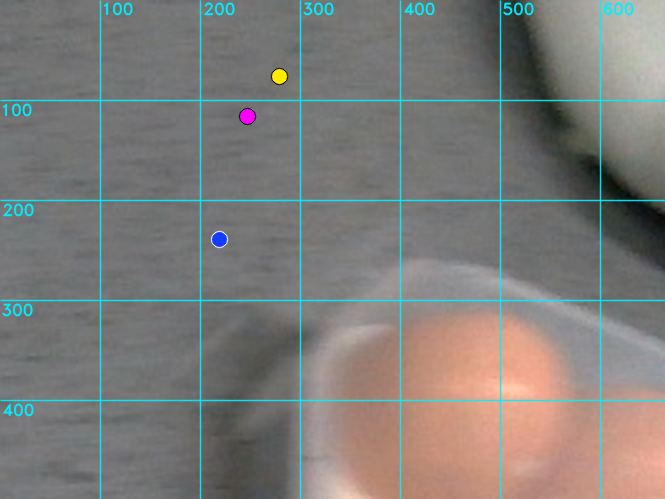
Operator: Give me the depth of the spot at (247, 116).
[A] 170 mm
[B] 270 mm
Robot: [B]
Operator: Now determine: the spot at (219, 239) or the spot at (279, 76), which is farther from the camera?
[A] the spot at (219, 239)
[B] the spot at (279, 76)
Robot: [B]
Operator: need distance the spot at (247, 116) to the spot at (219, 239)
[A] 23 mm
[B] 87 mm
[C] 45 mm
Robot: [C]
